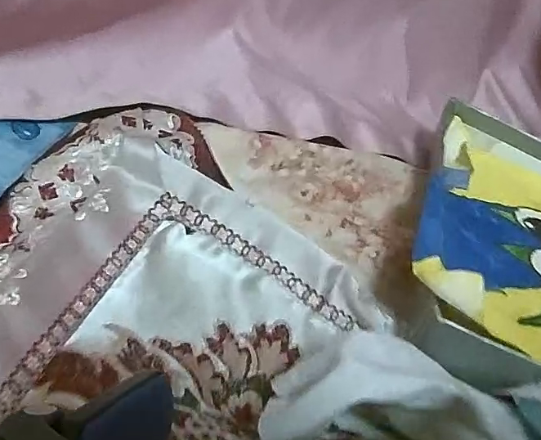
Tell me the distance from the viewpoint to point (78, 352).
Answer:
~21.7 centimetres.
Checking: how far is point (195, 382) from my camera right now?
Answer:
~22.9 centimetres.
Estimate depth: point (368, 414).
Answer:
~21.6 centimetres.
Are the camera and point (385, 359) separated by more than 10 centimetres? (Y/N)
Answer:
Y.
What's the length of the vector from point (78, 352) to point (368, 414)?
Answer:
~11.1 centimetres.
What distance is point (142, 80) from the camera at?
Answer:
~37.4 centimetres.
